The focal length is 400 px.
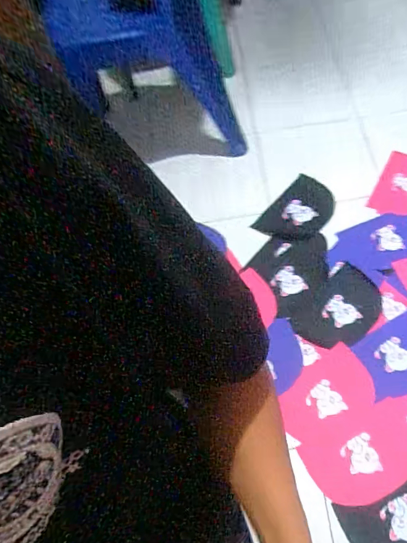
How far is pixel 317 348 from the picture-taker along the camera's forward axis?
108.3cm

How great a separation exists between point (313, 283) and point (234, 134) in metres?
0.66

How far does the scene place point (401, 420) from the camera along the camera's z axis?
908 millimetres

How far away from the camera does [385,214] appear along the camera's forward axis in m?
1.30

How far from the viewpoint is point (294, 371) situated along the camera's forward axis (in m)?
1.06

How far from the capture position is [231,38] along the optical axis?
198.6 cm

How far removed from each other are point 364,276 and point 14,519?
1.17 m

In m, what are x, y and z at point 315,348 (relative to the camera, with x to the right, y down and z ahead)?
(0.333, 0.232, 1.082)

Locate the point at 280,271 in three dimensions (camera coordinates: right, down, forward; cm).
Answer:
(26.4, 2.0, 126.1)

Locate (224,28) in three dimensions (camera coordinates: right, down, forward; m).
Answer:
(0.155, -0.991, 1.997)

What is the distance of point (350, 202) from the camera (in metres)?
1.37

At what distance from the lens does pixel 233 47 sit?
6.488 ft

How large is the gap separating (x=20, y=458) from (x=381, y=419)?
97.7 cm

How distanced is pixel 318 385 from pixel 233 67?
1.55 m

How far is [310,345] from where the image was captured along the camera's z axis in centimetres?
108.8

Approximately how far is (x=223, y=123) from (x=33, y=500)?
1.51 meters

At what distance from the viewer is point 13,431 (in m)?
0.18
